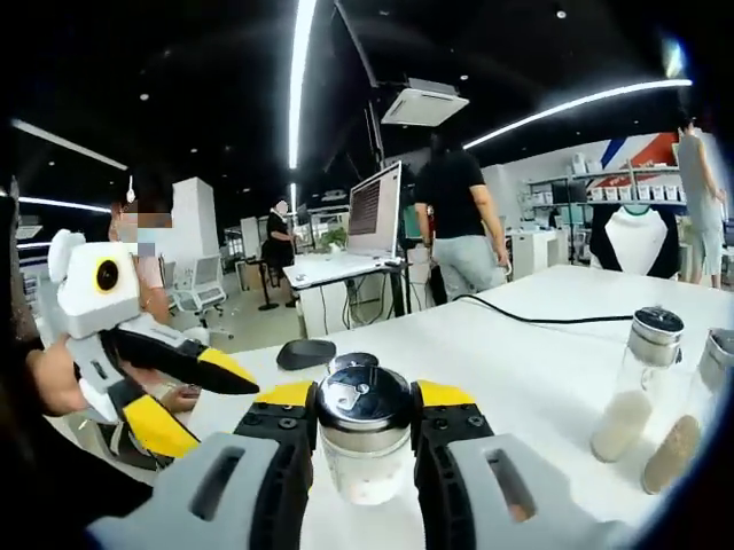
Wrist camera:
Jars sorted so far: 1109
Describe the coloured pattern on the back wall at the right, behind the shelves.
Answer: It has bold diagonal areas of red, white and blue.
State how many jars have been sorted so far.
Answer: 1109 jars
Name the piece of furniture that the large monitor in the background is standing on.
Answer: a white desk
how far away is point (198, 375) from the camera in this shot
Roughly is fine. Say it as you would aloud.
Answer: One hundred twenty-eight millimetres
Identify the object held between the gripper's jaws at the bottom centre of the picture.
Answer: a clear jar with a shiny metal lid
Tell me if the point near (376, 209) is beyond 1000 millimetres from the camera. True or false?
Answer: False
